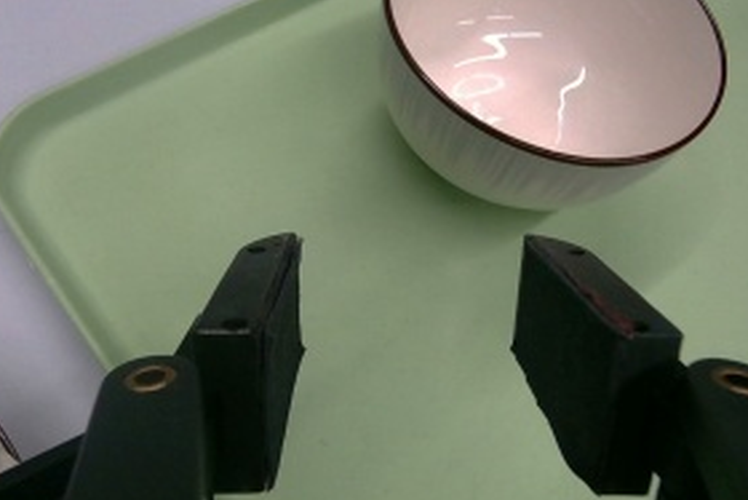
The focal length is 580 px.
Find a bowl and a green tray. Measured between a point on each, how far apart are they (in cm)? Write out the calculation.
Bowl: pixel (554, 52), depth ~ 23.2 cm
Green tray: pixel (220, 143), depth ~ 22.5 cm
Gap in the image plane ~ 13.7 cm
Depth gap = 23.2 - 22.5 = 0.7 cm
Total distance = sqrt(gap in the image plane**2 + depth gap**2) = sqrt(13.7**2 + 0.7**2) = 13.7 cm
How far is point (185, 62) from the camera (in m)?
0.24
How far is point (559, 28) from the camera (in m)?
0.23
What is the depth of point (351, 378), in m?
0.19
